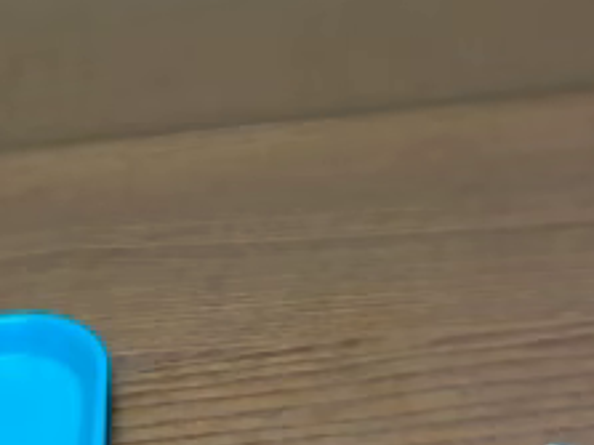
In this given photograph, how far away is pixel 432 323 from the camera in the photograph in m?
0.41

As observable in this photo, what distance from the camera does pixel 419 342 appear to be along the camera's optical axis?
15.85 inches

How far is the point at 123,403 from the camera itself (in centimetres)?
37.2

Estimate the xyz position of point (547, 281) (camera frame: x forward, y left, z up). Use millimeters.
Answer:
(440, -113, -26)

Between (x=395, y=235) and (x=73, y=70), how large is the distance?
25.9 cm

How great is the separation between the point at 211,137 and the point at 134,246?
0.14 metres

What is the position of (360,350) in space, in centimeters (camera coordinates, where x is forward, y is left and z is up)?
(40.0, -2.6, -5.6)

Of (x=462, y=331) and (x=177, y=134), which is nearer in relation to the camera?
(x=462, y=331)

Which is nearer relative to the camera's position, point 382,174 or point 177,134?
point 382,174

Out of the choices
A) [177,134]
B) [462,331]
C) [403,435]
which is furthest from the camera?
[177,134]

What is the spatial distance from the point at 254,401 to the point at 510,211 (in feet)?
0.65

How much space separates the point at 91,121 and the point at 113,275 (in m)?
0.19

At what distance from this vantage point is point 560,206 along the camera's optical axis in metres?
0.50

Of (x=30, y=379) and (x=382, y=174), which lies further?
(x=382, y=174)

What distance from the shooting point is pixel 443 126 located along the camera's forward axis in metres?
0.59

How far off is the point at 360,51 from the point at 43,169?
9.14 inches

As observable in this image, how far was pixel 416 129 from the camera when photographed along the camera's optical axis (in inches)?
23.47

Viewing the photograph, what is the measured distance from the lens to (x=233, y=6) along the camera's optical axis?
0.58 m

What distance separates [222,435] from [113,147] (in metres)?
0.30

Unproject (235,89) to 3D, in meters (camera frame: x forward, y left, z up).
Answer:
(0.612, 0.044, 0.094)

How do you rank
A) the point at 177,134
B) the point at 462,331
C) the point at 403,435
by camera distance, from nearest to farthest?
the point at 403,435 → the point at 462,331 → the point at 177,134

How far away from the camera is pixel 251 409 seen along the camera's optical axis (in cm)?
36.9

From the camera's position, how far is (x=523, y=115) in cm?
60.1
